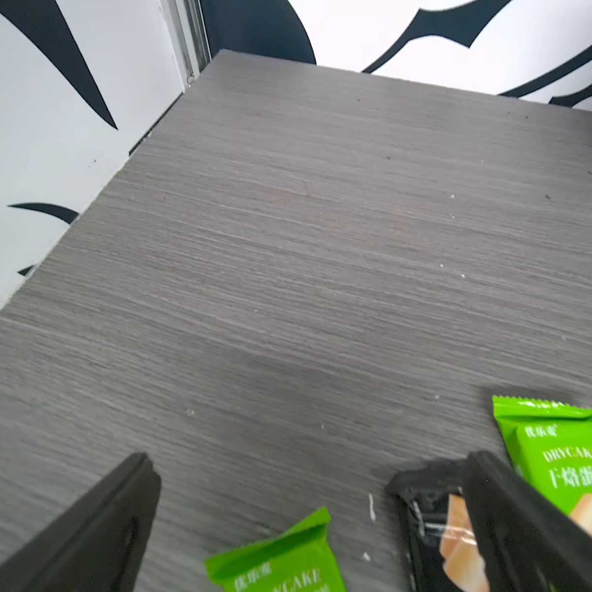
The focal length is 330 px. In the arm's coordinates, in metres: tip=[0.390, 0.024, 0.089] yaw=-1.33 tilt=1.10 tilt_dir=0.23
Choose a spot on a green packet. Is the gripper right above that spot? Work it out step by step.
Green packet: pixel (283, 559)
Going straight down, the gripper lands at: (295, 503)
Error right in the image ~ -0.005 m
Error up in the image ~ -0.019 m
Image right, in the arm's axes = (cos(yaw), sin(yaw)) = (cos(-1.33), sin(-1.33)) = (0.238, -0.971)
Image up, in the arm's axes = (-sin(yaw), cos(yaw)) = (0.971, 0.238)
Move = error right * image right + error up * image up = -0.005 * (0.238, -0.971) + (-0.019) * (0.971, 0.238) = (-0.020, 0.000) m
Target = tip + move = (0.390, 0.024) + (-0.020, 0.000) = (0.370, 0.024) m
Length of the move = sqrt((-0.020)**2 + 0.000**2) = 0.02000 m
Lined up (within 0.02 m)? 0.02000 >= 0.02, so no
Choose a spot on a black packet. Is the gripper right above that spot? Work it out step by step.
Black packet: pixel (431, 517)
Going straight down, the gripper lands at: (295, 503)
Error right in the image ~ 0.058 m
Error up in the image ~ -0.006 m
Image right, in the arm's axes = (cos(yaw), sin(yaw)) = (cos(-1.33), sin(-1.33)) = (0.238, -0.971)
Image up, in the arm's axes = (-sin(yaw), cos(yaw)) = (0.971, 0.238)
Move = error right * image right + error up * image up = 0.058 * (0.238, -0.971) + (-0.006) * (0.971, 0.238) = (0.008, -0.058) m
Target = tip + move = (0.390, 0.024) + (0.008, -0.058) = (0.398, -0.034) m
Length of the move = sqrt(0.008**2 + (-0.058)**2) = 0.059 m
Lined up (within 0.02 m)? 0.059 >= 0.02, so no
